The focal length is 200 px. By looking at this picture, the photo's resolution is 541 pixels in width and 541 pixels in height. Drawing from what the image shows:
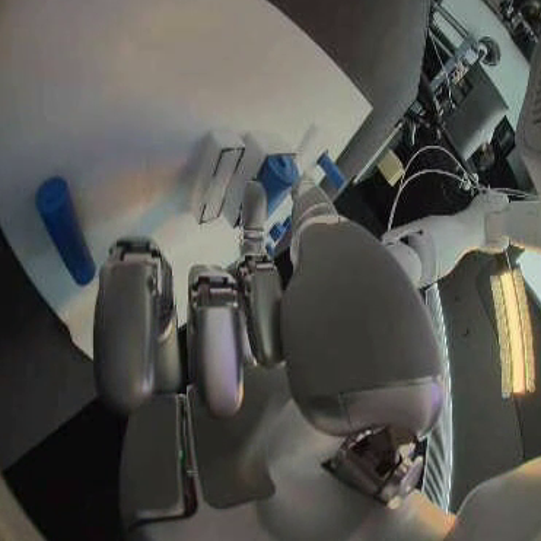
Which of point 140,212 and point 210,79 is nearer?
point 210,79

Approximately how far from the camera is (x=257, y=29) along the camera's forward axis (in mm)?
64

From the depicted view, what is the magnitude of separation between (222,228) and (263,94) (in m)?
0.12

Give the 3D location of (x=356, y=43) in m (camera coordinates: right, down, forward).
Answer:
(0.068, -0.149, 0.106)

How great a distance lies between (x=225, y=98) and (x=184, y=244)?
10.6cm

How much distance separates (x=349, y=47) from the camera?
10.7 centimetres

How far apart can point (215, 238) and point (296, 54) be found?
0.15m

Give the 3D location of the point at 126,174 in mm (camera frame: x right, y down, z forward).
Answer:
(-70, -35, 76)

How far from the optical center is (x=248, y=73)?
0.08 metres

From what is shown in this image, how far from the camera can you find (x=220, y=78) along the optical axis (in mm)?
74

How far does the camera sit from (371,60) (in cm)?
13.8

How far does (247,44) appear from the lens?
6.7 cm

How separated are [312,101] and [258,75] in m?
0.07

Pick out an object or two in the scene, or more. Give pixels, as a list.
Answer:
- cylinder (63, 229)

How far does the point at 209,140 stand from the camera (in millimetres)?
99

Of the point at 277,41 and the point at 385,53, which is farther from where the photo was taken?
the point at 385,53

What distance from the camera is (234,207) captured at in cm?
14.6

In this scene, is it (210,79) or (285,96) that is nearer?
(210,79)
